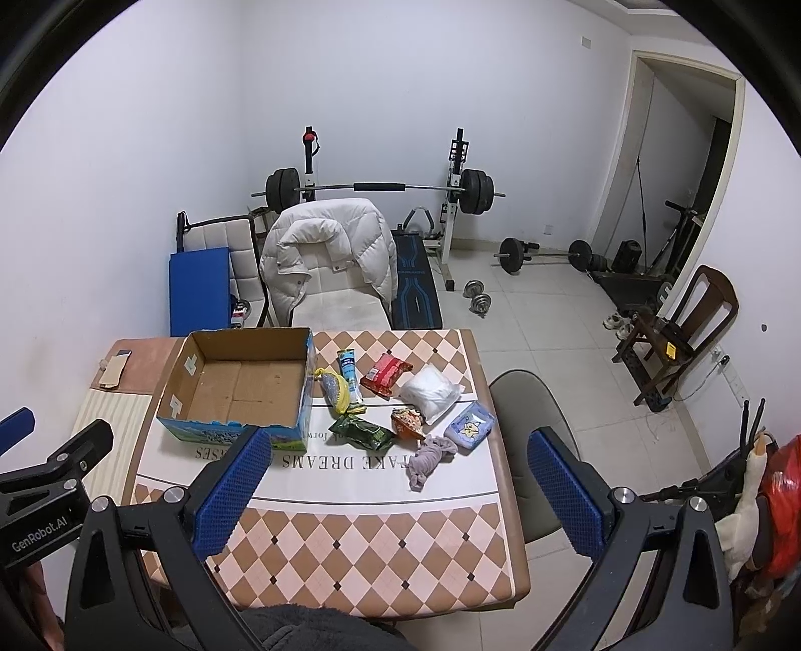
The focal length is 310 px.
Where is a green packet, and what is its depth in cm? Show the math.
Location: (360, 432)
Edges: (334, 422), (390, 445)
Size in pixels = √((390 - 334)² + (445 - 422)²) = 61 px
True size ≈ 11.8 cm
Distance from the camera = focal length × true size / size in pixels = 310 × 11.8 / 61 = 60.0 cm
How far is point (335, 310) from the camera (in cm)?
129.3
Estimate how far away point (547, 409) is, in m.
0.530
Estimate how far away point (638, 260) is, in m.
2.330
